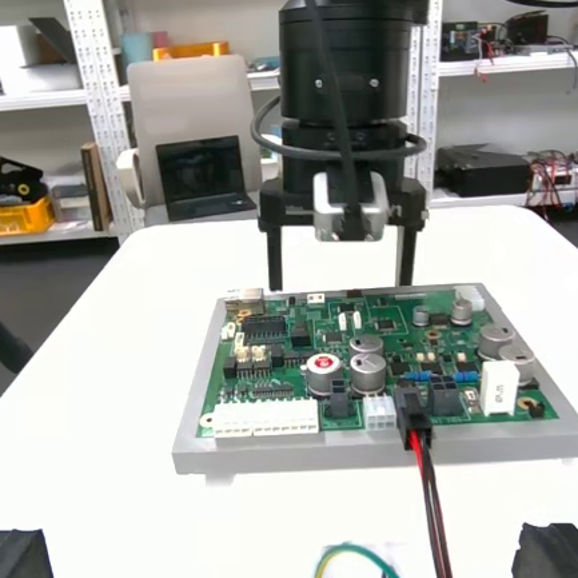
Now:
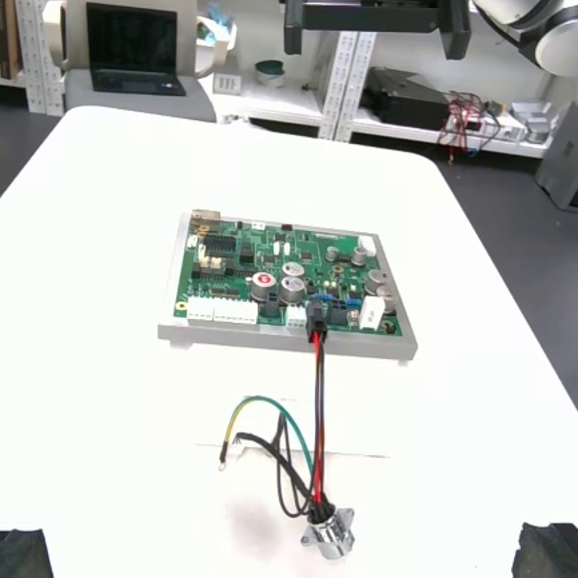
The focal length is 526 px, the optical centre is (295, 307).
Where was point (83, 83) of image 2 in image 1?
[160, 217]
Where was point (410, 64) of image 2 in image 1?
[478, 137]
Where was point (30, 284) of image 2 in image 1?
[71, 419]
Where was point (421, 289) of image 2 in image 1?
[555, 352]
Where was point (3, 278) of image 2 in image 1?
[43, 416]
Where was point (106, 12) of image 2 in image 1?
[174, 151]
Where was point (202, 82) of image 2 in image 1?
hidden
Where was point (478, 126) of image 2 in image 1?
[568, 178]
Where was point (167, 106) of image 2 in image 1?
[239, 221]
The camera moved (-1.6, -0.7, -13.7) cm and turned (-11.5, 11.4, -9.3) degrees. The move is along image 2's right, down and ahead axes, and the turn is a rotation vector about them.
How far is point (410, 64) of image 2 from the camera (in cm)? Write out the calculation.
Same point in image 1: (478, 137)
Lens distortion: small
With the camera's turn undone = (478, 137) rotated by (11.5, -11.4, 9.3) degrees = (411, 50)
Parallax in y = 50 - 64 = -14 px
Pixels from centre = 50 - 307 = -257 px
Depth = (focal length * move down - pixels from centre * move ahead) / parallax = (526 * (-0.7) - (-257) * (-13.7)) / (-14) = (-368.2 - 3520.9) / (-14) = -3889.1 / (-14) = 277.8 cm
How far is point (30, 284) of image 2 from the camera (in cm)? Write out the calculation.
Same point in image 1: (71, 419)
Lens distortion: small
With the camera's turn undone = (71, 419) rotated by (11.5, -11.4, 9.3) degrees = (-69, 268)
Parallax in x = -69 - 30 = -99 px
Pixels from centre = -69 - 295 = -364 px
Depth = (focal length * move right - pixels from centre * move ahead) / parallax = (526 * (-1.6) - (-364) * (-13.7)) / (-99) = (-841.6 - 4986.8) / (-99) = -5828.4 / (-99) = 58.9 cm
